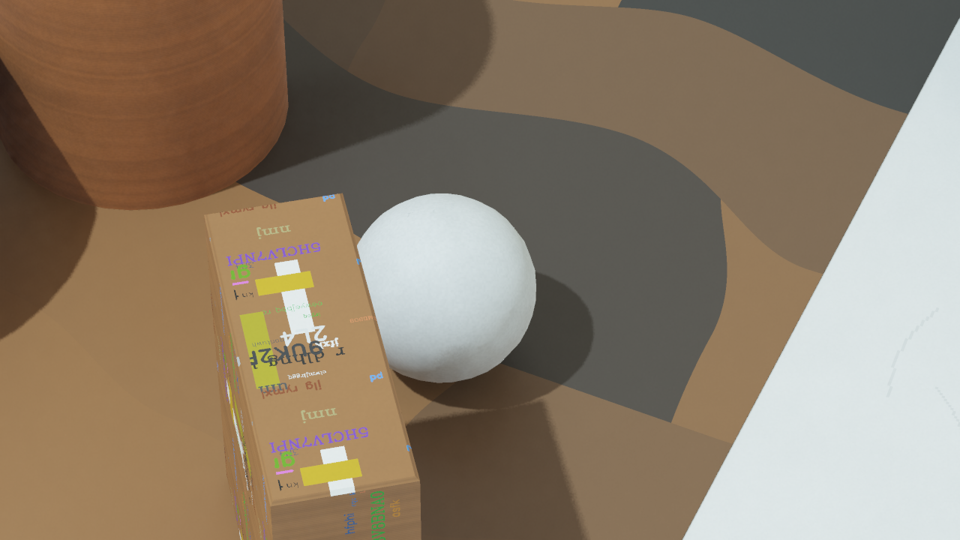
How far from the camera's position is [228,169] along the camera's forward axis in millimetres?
800

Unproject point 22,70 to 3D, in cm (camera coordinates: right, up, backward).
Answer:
(-10.7, 4.7, -77.6)

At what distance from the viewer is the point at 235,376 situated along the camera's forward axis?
666 millimetres

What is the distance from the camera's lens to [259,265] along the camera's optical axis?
26.37 inches

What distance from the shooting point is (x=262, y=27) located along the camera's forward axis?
783 millimetres

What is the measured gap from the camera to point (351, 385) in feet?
2.126

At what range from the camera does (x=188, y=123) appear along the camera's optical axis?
0.782 m

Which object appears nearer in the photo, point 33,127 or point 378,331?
point 378,331

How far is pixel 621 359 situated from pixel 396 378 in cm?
5.2

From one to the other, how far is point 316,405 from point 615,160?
0.185 m

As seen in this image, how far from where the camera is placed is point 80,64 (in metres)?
0.765

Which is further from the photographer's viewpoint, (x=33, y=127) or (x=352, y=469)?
(x=33, y=127)

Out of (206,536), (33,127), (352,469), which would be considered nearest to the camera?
(352,469)

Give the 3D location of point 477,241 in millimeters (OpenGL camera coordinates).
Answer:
(-1, 6, -735)

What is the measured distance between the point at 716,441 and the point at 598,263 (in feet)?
0.198

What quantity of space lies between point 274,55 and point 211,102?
0.024m

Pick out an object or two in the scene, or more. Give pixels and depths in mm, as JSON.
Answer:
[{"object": "ball", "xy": [447, 286], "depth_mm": 731}]

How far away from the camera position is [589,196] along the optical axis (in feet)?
2.631
